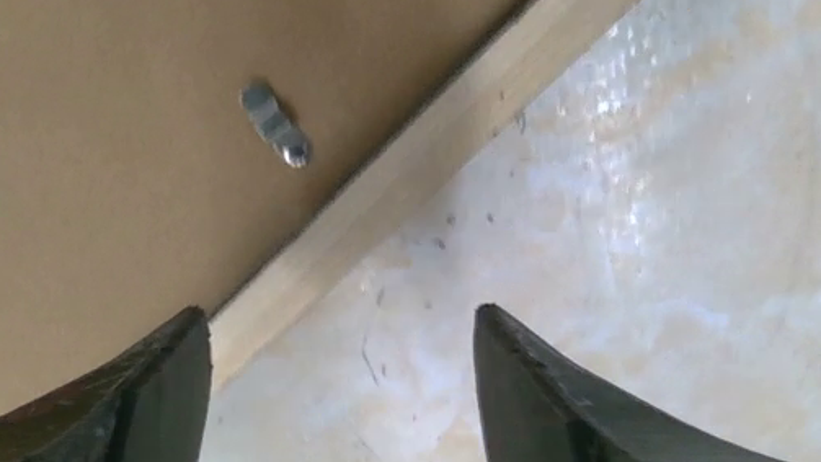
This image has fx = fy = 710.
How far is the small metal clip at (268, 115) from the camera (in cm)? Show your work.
Physical size ≈ 2.4 cm
Opposite edges: (248, 87), (304, 165)
Size in pixels = √((304 - 248)² + (165 - 87)²) = 96 px
Depth = focal length · physical size / size in pixels = 710 · 2.4 / 96 = 17.8 cm
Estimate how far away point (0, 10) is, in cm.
17.6
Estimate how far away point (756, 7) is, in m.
0.163
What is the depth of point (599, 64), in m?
0.171
